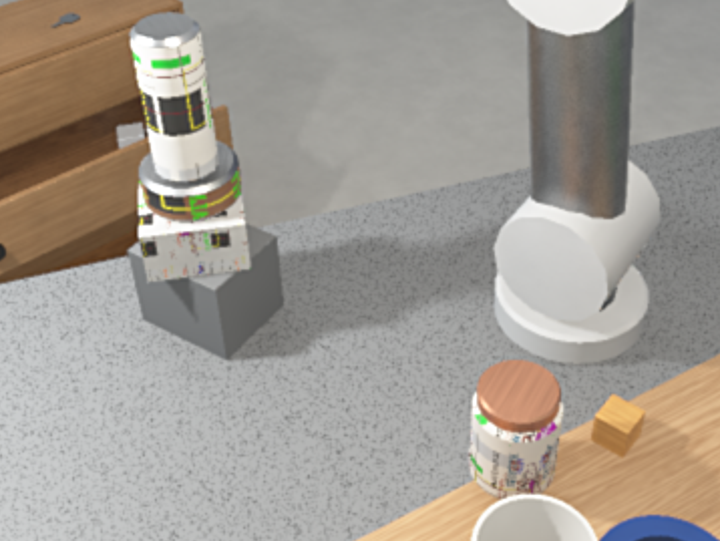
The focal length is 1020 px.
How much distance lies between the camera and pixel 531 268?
0.890 meters

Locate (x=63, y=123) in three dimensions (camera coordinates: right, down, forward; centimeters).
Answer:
(-46.0, -22.9, 160.3)

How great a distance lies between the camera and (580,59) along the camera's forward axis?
0.764 metres

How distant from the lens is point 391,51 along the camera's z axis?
278.6 cm

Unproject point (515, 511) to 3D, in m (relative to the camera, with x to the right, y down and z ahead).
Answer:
(0.111, 0.170, 0.731)

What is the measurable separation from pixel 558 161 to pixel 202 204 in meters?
0.298

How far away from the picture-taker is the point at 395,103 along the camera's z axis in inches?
101.67

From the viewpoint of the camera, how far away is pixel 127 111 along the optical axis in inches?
69.29

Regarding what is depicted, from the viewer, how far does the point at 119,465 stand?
0.862m

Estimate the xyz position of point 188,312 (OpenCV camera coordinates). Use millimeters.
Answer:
(-155, 37, 936)

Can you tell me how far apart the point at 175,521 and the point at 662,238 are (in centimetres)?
56.6

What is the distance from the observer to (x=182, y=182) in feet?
2.806

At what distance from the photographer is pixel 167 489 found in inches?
33.16

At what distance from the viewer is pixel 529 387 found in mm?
779
